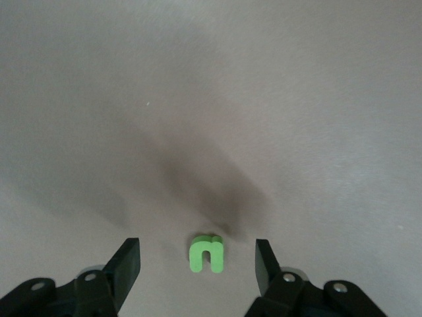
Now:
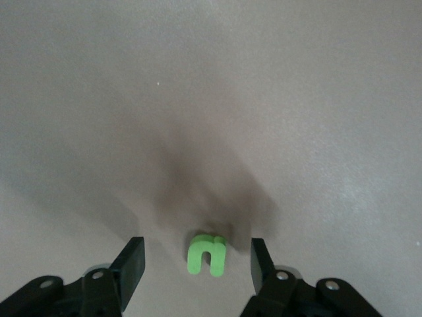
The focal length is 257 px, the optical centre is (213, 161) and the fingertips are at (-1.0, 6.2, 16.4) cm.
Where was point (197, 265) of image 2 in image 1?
[198, 264]
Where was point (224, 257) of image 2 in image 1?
[223, 254]
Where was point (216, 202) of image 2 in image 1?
[212, 203]
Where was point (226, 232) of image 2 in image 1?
[223, 232]
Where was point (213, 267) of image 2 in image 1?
[214, 264]
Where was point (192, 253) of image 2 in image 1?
[193, 253]
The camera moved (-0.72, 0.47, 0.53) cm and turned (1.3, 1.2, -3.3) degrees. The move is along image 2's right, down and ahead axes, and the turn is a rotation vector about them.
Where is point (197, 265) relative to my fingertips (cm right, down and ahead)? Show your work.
Same point in image 1: (198, 264)
Lens distortion: small, but the point shifts too little to triangulate reliably
Depth ≈ 15.6 cm
Right of the camera = (x - centre x) · depth / focal length = (197 - 213) · 15.6 / 257 = -1.0 cm
Down from the camera = (y - centre y) · depth / focal length = (265 - 161) · 15.6 / 257 = 6.3 cm
From the fingertips = (right, down, depth) - fingertips = (-1.0, 6.3, 15.6) - (-1.0, 6.2, 16.4) = (0.0, 0.1, -0.8) cm
Is that point where the fingertips would close? yes
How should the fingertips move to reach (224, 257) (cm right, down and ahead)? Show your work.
Same point in image 1: (223, 254)
Lens distortion: small
With the camera's turn undone = (223, 254) rotated by (-1.3, -1.2, 3.3) degrees = (212, 261)
Parallax in x = 212 - 224 = -12 px
Pixels from centre = 212 - 213 = -1 px
Depth = (focal length · move right - pixels from centre · move ahead) / parallax = (257 · (-0.72) - (-1) · 0.53) / (-12) = (-185.04 - (-0.53)) / (-12) = -184.51 / (-12) = 15.4 cm
Right of the camera = (x - centre x) · depth / focal length = (224 - 213) · 15.4 / 257 = 0.7 cm
Down from the camera = (y - centre y) · depth / focal length = (257 - 161) · 15.4 / 257 = 5.8 cm
From the fingertips = (right, down, depth) - fingertips = (0.7, 5.8, 15.4) - (-1.0, 6.2, 16.4) = (1.7, -0.4, -1.0) cm
Is that point where the fingertips would close? yes
